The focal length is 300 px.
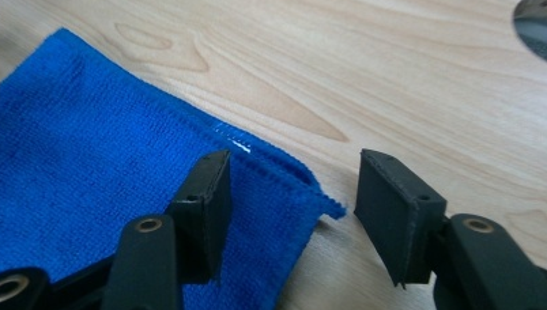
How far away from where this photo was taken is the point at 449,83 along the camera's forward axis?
5.10 inches

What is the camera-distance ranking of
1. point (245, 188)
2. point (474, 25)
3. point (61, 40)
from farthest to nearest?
point (474, 25) > point (61, 40) > point (245, 188)

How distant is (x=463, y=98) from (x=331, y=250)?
0.284 feet

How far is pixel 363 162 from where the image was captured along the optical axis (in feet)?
0.291

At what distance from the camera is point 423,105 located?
12.6 cm

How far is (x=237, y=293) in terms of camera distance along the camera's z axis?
0.270ft

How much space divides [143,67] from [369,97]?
0.107 m

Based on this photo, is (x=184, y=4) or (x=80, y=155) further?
(x=184, y=4)

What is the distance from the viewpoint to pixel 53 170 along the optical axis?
9.9 centimetres

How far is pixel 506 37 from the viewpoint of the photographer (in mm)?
137

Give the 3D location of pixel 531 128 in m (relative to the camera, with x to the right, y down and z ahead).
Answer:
(0.104, -0.011, 0.120)

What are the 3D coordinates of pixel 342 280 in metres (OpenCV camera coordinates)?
(0.024, 0.044, 0.103)

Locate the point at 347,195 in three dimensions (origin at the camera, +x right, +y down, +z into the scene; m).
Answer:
(0.028, 0.015, 0.114)

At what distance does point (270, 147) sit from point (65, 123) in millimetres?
75

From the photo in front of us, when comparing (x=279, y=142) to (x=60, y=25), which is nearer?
(x=279, y=142)

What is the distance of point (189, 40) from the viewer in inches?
5.78

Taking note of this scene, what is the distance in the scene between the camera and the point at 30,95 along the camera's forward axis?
0.106 meters

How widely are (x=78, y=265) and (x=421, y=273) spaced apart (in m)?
0.096

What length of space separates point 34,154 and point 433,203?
12.4 cm

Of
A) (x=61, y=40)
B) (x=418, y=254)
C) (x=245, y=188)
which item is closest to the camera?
(x=418, y=254)

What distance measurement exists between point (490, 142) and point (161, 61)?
0.490ft

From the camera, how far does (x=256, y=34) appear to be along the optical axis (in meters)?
0.146

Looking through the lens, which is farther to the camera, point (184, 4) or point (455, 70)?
point (184, 4)
